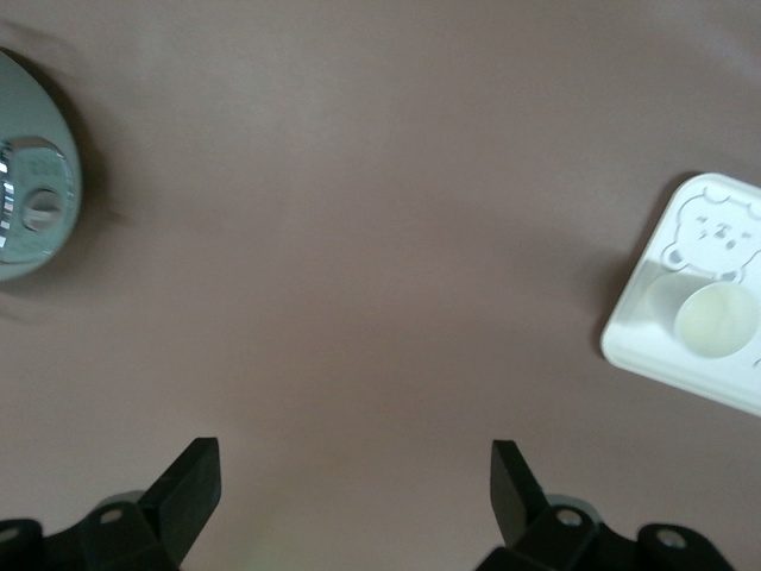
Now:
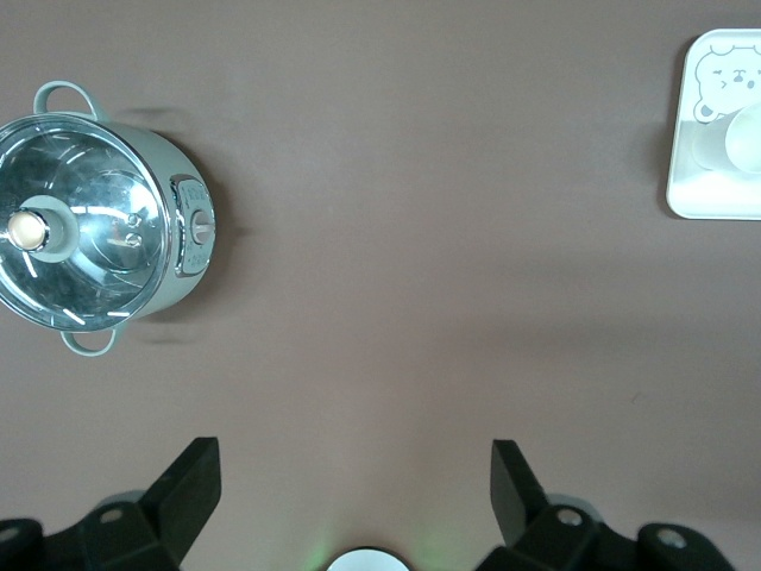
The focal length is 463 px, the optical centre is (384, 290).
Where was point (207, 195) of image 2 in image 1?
[69, 168]
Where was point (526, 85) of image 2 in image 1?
[491, 159]
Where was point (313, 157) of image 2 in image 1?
[220, 159]
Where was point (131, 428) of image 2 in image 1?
out of view
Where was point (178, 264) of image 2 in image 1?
out of view
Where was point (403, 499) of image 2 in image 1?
[230, 548]
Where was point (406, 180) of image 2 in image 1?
[322, 221]
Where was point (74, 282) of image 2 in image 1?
out of view
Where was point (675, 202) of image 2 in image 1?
[608, 343]
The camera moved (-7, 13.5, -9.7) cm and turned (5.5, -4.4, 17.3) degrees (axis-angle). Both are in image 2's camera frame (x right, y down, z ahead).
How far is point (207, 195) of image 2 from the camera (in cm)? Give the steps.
Match in image 1: (69, 168)
Lens distortion: small
Without the rotation = (69, 168) rotated by (-5.5, 4.4, -17.3) degrees = (107, 306)
Parallax in y = 306 - 195 = 111 px
Pixels from centre = 306 - 290 = 16 px
Depth = (focal length * move down - pixels from centre * move ahead) / parallax = (463 * 13.5 - 16 * (-9.7)) / 111 = (6250.5 - (-155.2)) / 111 = 6405.7 / 111 = 57.7 cm
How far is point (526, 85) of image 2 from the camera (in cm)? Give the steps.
Match in image 1: (491, 159)
Lens distortion: small
Without the rotation = (491, 159) rotated by (-5.5, 4.4, -17.3) degrees = (488, 173)
Parallax in y = 173 - 85 = 88 px
Pixels from centre = 173 - 290 = -117 px
Depth = (focal length * move down - pixels from centre * move ahead) / parallax = (463 * 13.5 - (-117) * (-9.7)) / 88 = (6250.5 - 1134.9) / 88 = 5115.6 / 88 = 58.1 cm
